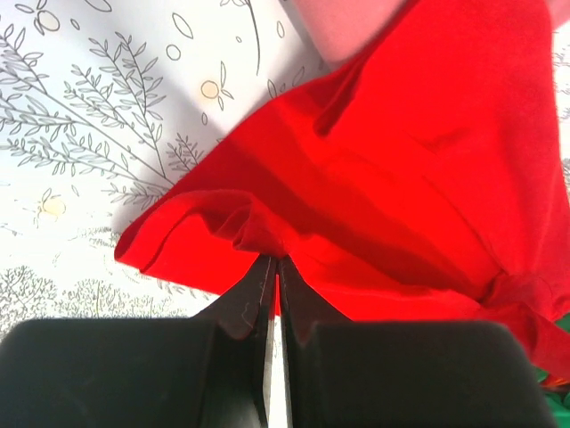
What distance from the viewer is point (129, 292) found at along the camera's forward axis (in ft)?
0.741

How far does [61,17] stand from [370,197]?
0.606 ft

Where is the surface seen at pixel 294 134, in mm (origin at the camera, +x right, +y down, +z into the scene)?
(9, -43, 183)

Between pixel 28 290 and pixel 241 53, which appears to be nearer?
pixel 241 53

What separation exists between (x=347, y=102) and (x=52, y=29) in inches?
4.63

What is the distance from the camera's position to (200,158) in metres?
0.183

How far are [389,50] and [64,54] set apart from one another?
129 mm

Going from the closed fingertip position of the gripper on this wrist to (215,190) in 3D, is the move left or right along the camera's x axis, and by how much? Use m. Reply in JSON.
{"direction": "left", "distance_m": 0.031}

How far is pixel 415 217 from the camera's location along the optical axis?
0.259 meters

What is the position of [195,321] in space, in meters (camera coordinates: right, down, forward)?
(-0.008, 0.010, 0.034)

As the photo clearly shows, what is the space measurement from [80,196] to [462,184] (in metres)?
0.247

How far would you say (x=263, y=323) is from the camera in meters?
0.076

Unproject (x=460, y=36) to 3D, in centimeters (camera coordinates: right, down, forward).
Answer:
(8.0, -8.0, 15.2)

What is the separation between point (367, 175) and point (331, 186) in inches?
0.94

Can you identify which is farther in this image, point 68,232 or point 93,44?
point 68,232

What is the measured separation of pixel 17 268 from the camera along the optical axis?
0.188 metres

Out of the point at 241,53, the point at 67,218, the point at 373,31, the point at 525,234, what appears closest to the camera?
the point at 373,31

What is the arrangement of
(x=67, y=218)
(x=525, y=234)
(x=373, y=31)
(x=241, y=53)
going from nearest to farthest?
(x=373, y=31) → (x=241, y=53) → (x=67, y=218) → (x=525, y=234)

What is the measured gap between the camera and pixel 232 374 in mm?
47

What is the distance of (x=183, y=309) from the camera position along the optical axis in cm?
25.4

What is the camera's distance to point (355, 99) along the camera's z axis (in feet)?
0.478

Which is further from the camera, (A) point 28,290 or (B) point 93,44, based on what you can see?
(A) point 28,290

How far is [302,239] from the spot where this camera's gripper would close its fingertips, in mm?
79

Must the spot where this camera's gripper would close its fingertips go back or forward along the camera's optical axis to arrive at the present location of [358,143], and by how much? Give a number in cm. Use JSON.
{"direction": "forward", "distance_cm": 1.8}

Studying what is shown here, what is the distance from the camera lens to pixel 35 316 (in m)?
0.212

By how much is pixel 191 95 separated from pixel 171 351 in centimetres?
15.0

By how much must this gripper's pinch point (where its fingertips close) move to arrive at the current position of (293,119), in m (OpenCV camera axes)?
(0.009, -0.067, 0.027)
